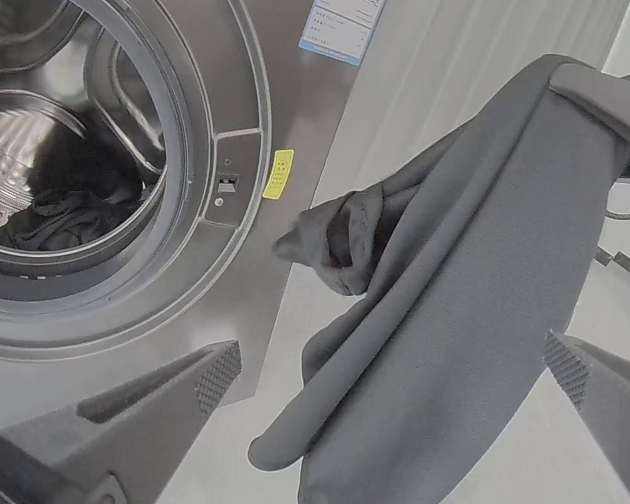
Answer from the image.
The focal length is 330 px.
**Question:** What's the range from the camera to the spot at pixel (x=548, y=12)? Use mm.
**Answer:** 816 mm.

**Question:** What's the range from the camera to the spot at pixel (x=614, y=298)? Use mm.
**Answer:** 1339 mm.

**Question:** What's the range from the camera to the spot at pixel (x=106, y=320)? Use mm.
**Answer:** 347 mm.

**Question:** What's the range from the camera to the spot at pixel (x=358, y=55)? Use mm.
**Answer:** 257 mm.

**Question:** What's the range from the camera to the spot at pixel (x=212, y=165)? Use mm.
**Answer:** 285 mm.

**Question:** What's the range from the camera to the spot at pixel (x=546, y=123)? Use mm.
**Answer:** 102 mm.

